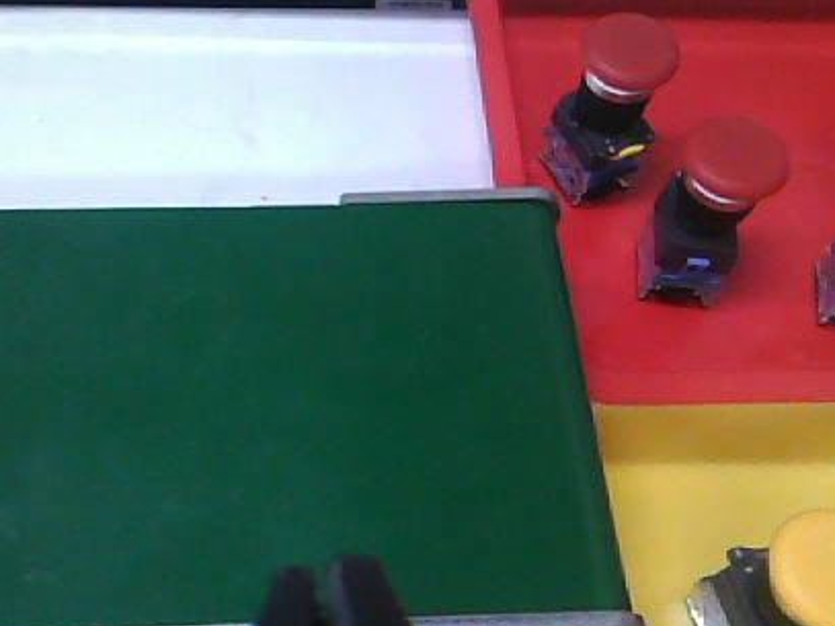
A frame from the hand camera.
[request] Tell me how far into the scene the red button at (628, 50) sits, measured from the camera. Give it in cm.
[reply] Somewhere near 39 cm.
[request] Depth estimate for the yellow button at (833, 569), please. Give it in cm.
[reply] The depth is 29 cm.
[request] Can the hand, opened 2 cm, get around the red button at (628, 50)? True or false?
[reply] False.
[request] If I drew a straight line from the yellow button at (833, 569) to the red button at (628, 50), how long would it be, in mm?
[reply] I get 206 mm.
